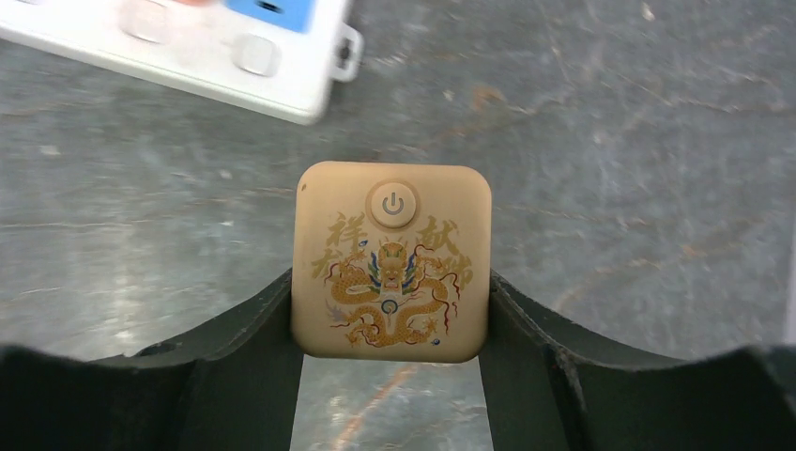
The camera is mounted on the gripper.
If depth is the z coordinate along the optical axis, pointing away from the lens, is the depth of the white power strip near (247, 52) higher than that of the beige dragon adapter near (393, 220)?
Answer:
yes
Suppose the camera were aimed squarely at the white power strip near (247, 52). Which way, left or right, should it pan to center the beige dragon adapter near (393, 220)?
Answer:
right
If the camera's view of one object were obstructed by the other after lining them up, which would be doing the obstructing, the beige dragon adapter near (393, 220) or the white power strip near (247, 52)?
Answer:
the beige dragon adapter
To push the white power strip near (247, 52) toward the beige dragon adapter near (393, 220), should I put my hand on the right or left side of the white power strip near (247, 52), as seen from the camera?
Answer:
left
